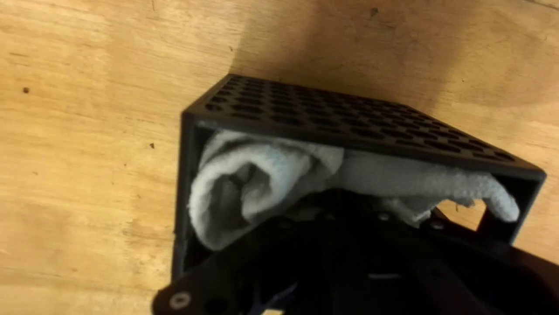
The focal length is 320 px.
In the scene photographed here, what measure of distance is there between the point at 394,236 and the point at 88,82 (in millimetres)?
227

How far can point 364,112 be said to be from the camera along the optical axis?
0.581 ft

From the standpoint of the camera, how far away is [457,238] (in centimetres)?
11.2

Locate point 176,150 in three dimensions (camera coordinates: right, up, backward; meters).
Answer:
(-0.081, 0.007, -0.250)

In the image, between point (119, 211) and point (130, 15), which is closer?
point (130, 15)

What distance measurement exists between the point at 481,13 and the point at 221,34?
0.18 meters

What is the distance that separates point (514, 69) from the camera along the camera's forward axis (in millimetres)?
236

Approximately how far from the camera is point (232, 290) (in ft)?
0.29

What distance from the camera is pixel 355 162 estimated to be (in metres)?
0.14

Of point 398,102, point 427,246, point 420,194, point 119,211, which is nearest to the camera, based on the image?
point 427,246

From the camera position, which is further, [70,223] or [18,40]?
[70,223]

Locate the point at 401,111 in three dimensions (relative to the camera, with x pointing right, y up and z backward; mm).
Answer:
(78, 31, -207)

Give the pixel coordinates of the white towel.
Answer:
(280, 164)

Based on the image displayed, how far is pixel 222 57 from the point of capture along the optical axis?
0.23m

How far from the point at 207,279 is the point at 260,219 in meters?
0.05

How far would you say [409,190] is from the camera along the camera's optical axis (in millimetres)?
134

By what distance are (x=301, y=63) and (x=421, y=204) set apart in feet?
0.45

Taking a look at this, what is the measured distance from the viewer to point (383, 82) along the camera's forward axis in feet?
0.77
